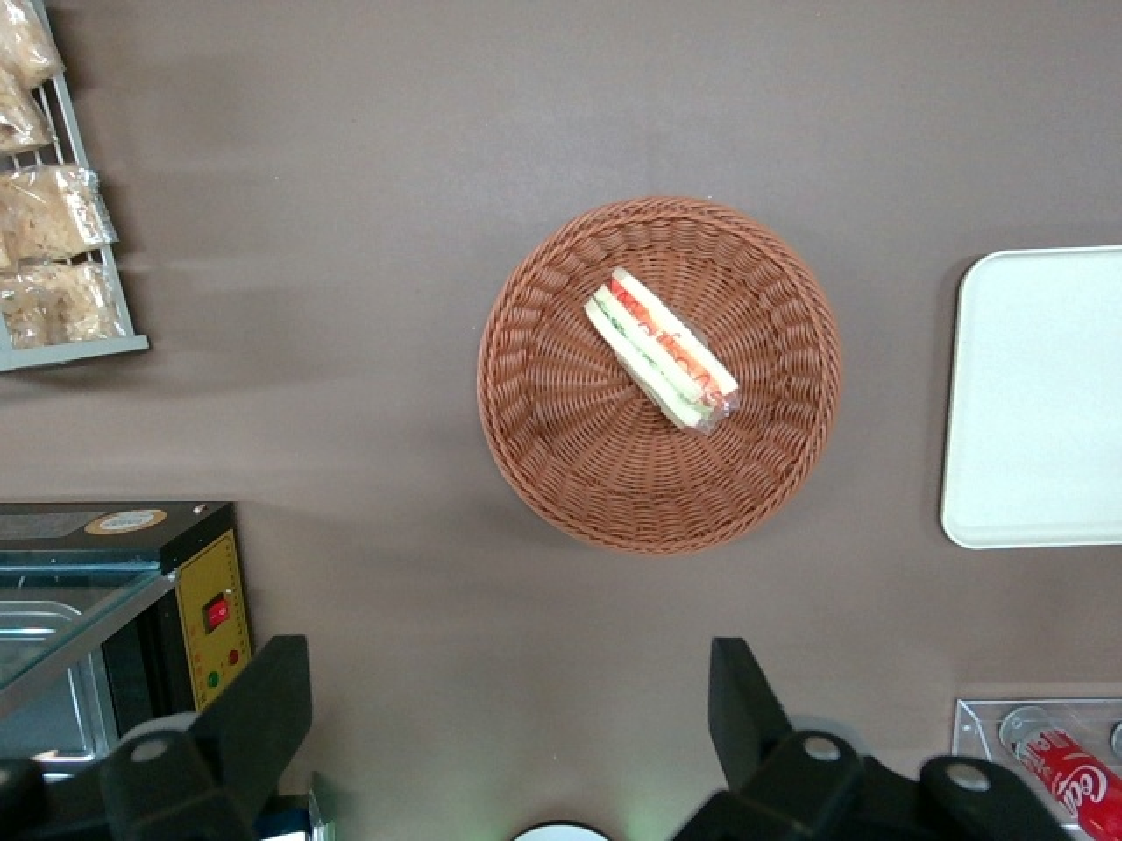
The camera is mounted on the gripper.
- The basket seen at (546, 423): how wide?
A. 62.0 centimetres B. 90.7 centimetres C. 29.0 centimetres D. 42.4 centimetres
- C.
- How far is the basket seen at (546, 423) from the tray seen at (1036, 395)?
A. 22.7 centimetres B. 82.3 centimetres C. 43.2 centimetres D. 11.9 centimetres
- C.
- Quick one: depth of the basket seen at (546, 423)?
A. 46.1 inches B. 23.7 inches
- B.
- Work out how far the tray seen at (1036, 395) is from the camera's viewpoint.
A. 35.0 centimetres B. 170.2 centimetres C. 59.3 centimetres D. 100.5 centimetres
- C.
